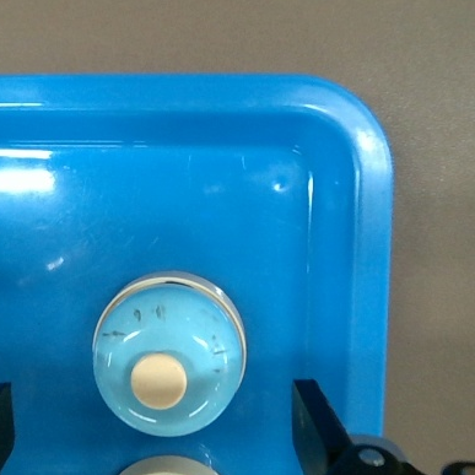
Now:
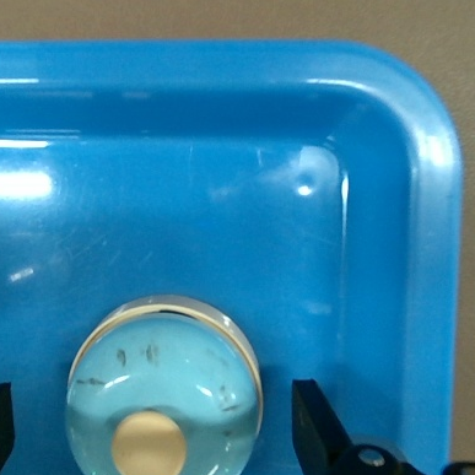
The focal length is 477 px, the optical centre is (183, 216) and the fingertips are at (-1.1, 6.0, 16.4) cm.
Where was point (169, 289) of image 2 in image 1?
[173, 266]
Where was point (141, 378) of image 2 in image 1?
[153, 330]
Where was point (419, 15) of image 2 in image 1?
[369, 48]
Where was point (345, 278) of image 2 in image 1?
[311, 256]
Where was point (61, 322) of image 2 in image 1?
[88, 292]
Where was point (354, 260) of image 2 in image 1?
[317, 242]
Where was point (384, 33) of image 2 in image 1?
[342, 63]
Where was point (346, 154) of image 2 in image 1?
[309, 159]
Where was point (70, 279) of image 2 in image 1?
[94, 258]
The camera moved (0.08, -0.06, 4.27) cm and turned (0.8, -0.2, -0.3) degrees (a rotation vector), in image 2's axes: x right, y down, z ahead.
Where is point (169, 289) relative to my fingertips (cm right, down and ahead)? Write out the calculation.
Same point in image 1: (173, 266)
Lens distortion: small
Corrected for the turn = (173, 266) rotated by (-0.8, 0.2, 0.3) degrees = (174, 273)
Disparity in y = 273 − 289 = -16 px
Pixels from centre = 273 − 216 = 57 px
Depth = (focal length × move down − pixels from centre × move ahead) / disparity = (477 × (-0.06) − 57 × 4.27) / (-16) = (-28.62 − 243.39) / (-16) = -272.01 / (-16) = 17.0 cm
Right of the camera = (x − centre x) × depth / focal length = (169 − 183) × 17.0 / 477 = -0.5 cm
Down from the camera = (y − centre y) × depth / focal length = (289 − 216) × 17.0 / 477 = 2.6 cm
From the fingertips = (right, down, depth) − fingertips = (-0.5, 2.6, 17.0) − (-1.1, 6.0, 16.4) = (0.6, -3.4, 0.6) cm
If I closed now, would that point be between the fingertips? no
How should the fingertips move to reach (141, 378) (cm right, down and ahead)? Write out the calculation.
Same point in image 1: (153, 330)
Lens distortion: small
Corrected for the turn = (153, 330) rotated by (-0.8, 0.2, 0.3) degrees = (154, 337)
Disparity in y = 337 − 378 = -41 px
Pixels from centre = 337 − 216 = 121 px
Depth = (focal length × move down − pixels from centre × move ahead) / disparity = (477 × (-0.06) − 121 × 4.27) / (-41) = (-28.62 − 516.67) / (-41) = -545.29 / (-41) = 13.3 cm
Right of the camera = (x − centre x) × depth / focal length = (141 − 183) × 13.3 / 477 = -1.2 cm
Down from the camera = (y − centre y) × depth / focal length = (378 − 216) × 13.3 / 477 = 4.5 cm
From the fingertips = (right, down, depth) − fingertips = (-1.2, 4.5, 13.3) − (-1.1, 6.0, 16.4) = (-0.1, -1.5, -3.1) cm
If I closed now, would that point be between the fingertips? maybe
